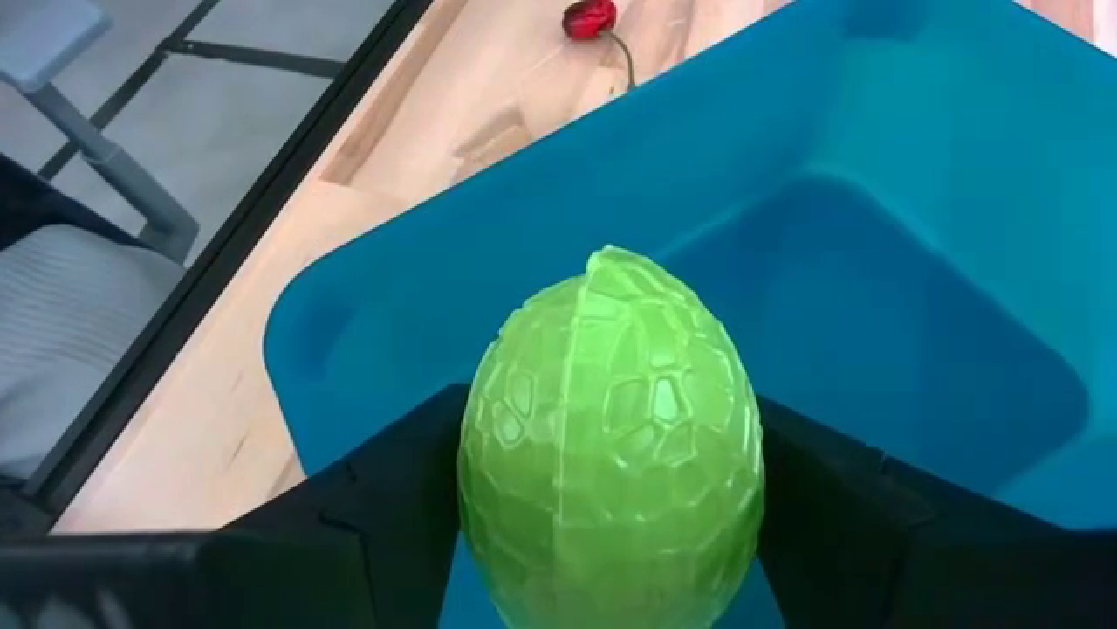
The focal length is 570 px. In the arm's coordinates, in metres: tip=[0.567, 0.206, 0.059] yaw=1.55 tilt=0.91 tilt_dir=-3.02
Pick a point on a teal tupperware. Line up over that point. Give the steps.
Teal tupperware: pixel (908, 315)
Where the gripper would land: (610, 408)
Gap right in the image ~ 0.085 m
Gap up in the image ~ 0.045 m
Image right, in the arm's axes = (cos(yaw), sin(yaw)) = (cos(1.55), sin(1.55)) = (0.021, 1.000)
Image up, in the arm's axes = (-sin(yaw), cos(yaw)) = (-1.000, 0.021)
Move = gap right * image right + gap up * image up = 0.085 * (0.021, 1.000) + 0.045 * (-1.000, 0.021) = (-0.043, 0.086) m
Goal = tip + move = (0.567, 0.206) + (-0.043, 0.086) = (0.524, 0.292) m
Distance to move = sqrt((-0.043)**2 + 0.086**2) = 0.096 m
Lined up before the move (within 0.02 m)? 0.096 >= 0.02, so no
